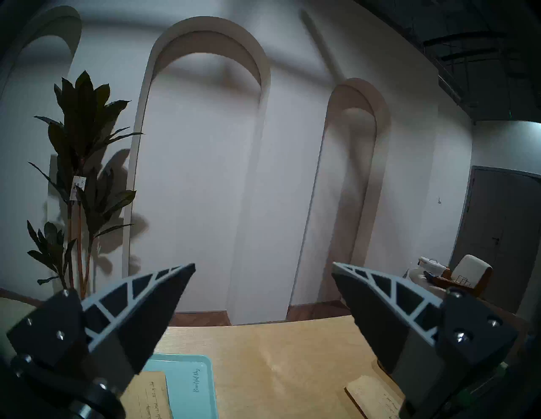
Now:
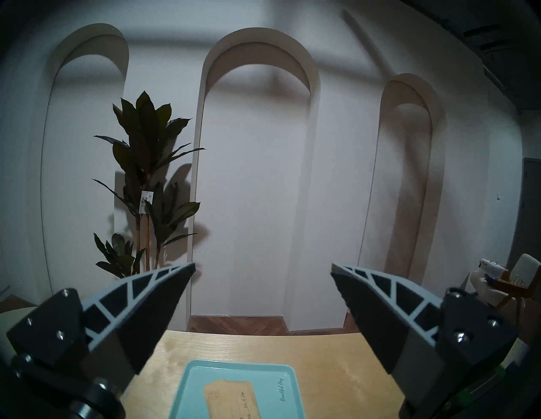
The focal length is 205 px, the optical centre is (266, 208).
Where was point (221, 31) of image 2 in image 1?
[173, 16]
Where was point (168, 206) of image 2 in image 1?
[102, 193]
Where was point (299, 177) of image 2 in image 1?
[246, 171]
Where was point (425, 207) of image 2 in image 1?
[364, 207]
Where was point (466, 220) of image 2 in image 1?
[405, 220]
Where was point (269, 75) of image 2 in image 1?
[221, 66]
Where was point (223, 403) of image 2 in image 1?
[132, 391]
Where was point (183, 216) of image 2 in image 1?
[118, 205]
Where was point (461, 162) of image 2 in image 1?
[402, 166]
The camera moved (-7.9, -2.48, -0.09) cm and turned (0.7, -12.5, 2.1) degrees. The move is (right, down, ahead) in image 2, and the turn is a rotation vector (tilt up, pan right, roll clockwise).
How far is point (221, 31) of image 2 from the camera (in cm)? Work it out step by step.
Match in image 1: (173, 16)
Lens distortion: too large to triangulate
Depth by eye ≈ 116.9 cm
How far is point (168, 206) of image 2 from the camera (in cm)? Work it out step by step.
Match in image 1: (102, 193)
Lens distortion: too large to triangulate
Depth by eye ≈ 120.1 cm
